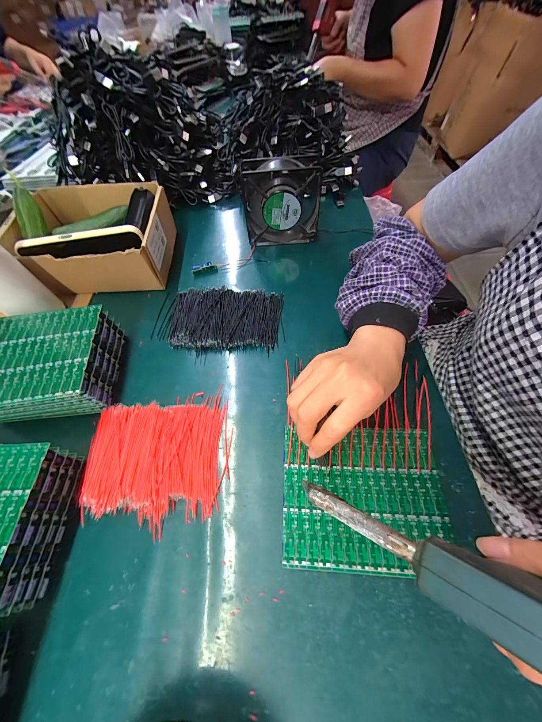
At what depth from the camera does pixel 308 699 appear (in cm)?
19.5

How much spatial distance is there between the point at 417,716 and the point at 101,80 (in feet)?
2.673

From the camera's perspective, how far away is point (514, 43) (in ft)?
3.756

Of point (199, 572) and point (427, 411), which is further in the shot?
point (427, 411)

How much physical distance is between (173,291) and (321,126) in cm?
41.2

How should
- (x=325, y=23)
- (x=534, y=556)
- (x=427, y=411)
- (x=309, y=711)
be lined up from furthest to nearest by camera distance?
(x=325, y=23) → (x=427, y=411) → (x=309, y=711) → (x=534, y=556)

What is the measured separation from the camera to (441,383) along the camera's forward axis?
0.354m

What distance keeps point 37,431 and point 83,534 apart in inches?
6.81

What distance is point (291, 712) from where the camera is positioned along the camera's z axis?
7.57 inches

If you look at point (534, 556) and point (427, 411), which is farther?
point (427, 411)

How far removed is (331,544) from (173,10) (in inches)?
65.87

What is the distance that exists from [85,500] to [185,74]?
1144 mm

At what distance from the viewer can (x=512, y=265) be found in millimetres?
231

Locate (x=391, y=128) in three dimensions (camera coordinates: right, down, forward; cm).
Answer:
(38.7, -74.9, 83.1)

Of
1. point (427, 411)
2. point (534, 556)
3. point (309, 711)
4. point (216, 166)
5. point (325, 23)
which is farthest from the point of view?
point (325, 23)

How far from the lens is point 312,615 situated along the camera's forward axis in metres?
0.219

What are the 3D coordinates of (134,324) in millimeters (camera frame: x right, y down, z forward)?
(-210, -55, 396)

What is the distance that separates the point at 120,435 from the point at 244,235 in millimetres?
389

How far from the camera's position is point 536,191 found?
210mm

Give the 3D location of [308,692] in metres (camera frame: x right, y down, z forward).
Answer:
(0.029, 0.253, 0.197)

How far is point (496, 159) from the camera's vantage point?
0.740 ft

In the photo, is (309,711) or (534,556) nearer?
(534,556)

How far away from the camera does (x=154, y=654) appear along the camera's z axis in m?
0.213
